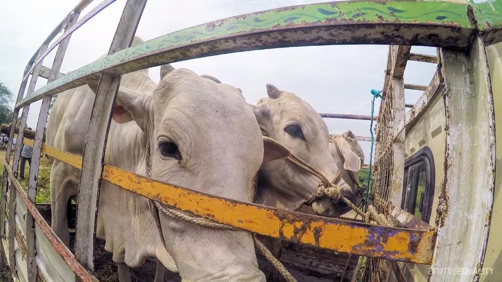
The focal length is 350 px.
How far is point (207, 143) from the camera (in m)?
1.158
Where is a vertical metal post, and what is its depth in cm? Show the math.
Position in the image: (16, 162)
Endpoints: (12, 270), (45, 43)
Size in the image = √((45 - 12)² + (270 - 43)²) = 229 px
Real size ≈ 139.2 cm
Distance = focal length · real size / size in the image = 350 · 139.2 / 229 = 212.8 cm
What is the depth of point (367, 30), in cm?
76.0
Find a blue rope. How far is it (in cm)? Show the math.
Position in the image: (369, 174)
Endpoints: (365, 211), (374, 89)
Size in the image = √((374 - 365)² + (211 - 89)²) = 122 px
Real size ≈ 87.5 cm
Distance = focal length · real size / size in the image = 350 · 87.5 / 122 = 251.0 cm
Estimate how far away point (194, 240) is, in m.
1.057
